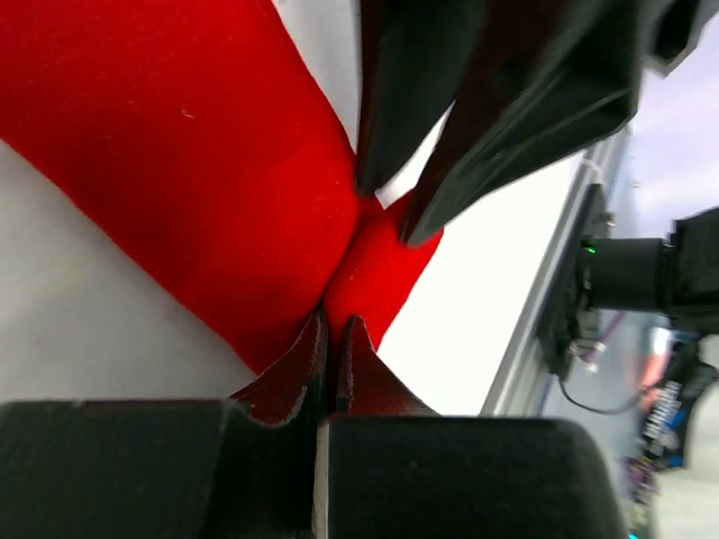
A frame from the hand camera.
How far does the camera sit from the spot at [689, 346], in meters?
0.671
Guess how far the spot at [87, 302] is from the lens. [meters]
0.105
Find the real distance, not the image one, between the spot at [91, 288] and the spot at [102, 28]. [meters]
0.062
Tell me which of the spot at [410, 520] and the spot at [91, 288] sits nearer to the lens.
spot at [410, 520]
